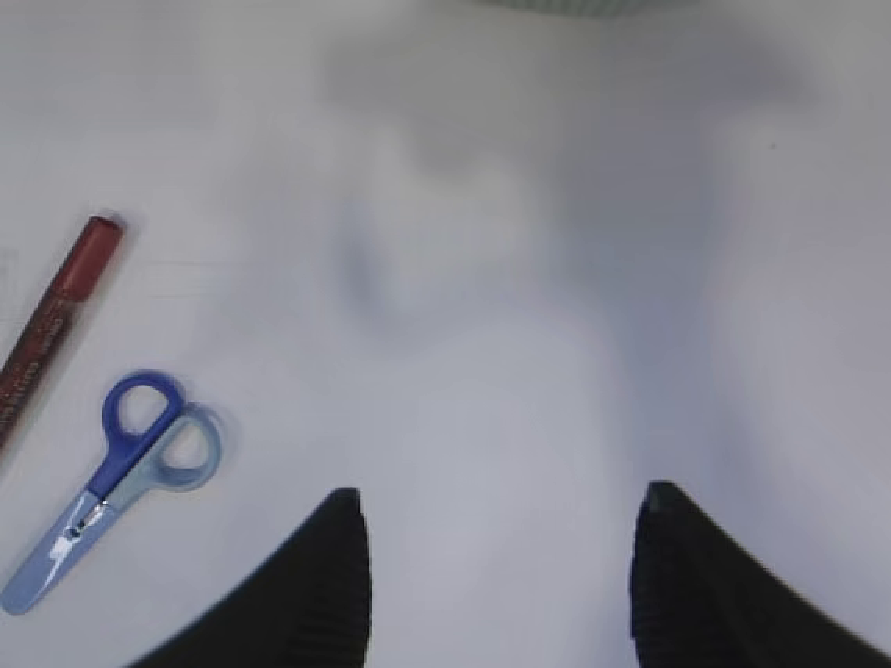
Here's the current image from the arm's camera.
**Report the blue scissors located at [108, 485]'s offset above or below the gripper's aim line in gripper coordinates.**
down by 11.0 cm

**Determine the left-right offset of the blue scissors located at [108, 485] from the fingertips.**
left by 15.5 cm

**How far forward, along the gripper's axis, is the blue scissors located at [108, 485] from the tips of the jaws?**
16.9 cm

